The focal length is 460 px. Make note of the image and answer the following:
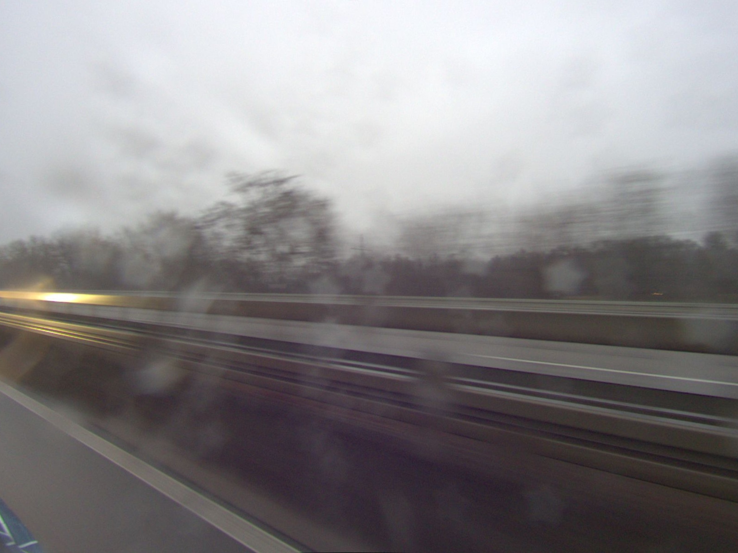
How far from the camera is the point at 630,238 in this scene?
63.3 ft

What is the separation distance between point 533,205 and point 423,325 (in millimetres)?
18372

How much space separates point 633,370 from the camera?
265 centimetres

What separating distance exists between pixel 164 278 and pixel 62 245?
22968 millimetres

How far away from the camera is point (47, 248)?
55.3 metres

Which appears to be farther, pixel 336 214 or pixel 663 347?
pixel 336 214

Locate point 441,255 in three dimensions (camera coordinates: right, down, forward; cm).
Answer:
(364, -103, 2330)

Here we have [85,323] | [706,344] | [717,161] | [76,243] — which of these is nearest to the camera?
[706,344]

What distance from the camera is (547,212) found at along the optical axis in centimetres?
2280

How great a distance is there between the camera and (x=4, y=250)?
66457mm

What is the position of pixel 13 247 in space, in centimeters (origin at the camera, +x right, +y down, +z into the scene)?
(-5312, -423, 6726)

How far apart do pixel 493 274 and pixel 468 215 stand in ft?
10.9

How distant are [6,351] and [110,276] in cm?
4139

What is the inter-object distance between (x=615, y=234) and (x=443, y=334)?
18.3 metres

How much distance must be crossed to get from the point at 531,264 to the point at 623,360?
790 inches

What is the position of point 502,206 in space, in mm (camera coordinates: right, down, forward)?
(5861, -3010, 20438)

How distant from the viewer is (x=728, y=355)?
229cm

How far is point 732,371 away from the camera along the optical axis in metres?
2.42

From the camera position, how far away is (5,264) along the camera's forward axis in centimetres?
6705

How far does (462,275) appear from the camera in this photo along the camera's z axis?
22.2 meters

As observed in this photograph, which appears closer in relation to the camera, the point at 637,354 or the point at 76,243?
the point at 637,354

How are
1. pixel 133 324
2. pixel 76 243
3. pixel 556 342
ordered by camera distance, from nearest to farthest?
pixel 556 342 < pixel 133 324 < pixel 76 243

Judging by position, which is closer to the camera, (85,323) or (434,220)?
(85,323)
